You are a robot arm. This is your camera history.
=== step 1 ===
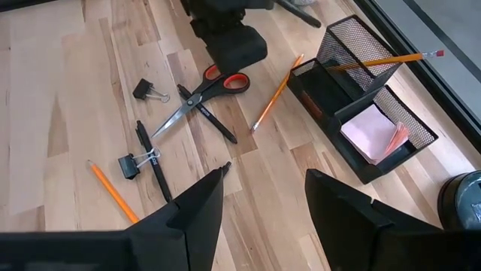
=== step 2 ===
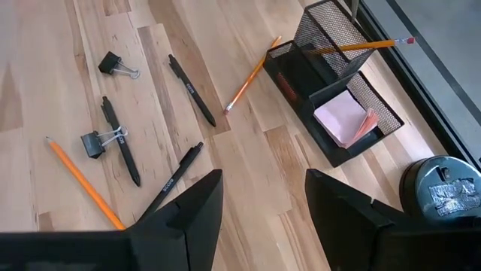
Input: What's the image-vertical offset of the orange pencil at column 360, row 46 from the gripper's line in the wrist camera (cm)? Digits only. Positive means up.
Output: 5.4
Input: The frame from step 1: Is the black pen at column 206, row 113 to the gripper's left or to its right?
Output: left
